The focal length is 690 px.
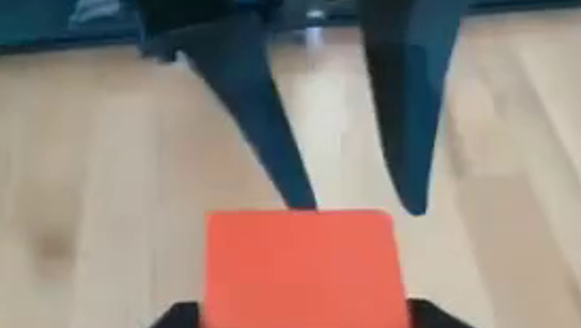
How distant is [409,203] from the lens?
216 mm

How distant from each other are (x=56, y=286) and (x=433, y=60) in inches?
10.98

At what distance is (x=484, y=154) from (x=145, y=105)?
0.23m

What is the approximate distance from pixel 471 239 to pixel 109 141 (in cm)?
24.4

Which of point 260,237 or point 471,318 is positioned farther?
point 471,318

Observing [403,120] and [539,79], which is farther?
[539,79]

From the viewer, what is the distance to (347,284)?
0.11 meters

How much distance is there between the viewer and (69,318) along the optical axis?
37.7 centimetres

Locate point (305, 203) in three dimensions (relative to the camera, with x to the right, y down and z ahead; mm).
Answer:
(4, 12, 203)

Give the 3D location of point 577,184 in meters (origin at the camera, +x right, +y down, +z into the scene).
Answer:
(0.178, 0.014, 0.447)

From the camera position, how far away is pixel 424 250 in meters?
0.41

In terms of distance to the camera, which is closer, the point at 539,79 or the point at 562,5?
the point at 539,79

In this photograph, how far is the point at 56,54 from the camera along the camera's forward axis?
1.755ft

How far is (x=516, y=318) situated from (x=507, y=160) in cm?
11.7

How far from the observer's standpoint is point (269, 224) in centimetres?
11.3

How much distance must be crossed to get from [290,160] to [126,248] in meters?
0.24

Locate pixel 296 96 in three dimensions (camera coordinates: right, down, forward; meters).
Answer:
(0.003, -0.047, 0.502)

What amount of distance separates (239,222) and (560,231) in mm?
353

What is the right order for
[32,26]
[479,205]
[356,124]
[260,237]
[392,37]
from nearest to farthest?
[260,237]
[32,26]
[392,37]
[479,205]
[356,124]

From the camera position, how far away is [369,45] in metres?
0.22

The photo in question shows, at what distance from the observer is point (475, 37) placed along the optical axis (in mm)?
545

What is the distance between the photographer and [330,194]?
0.44 metres

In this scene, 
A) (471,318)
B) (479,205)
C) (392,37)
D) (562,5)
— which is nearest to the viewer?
(392,37)
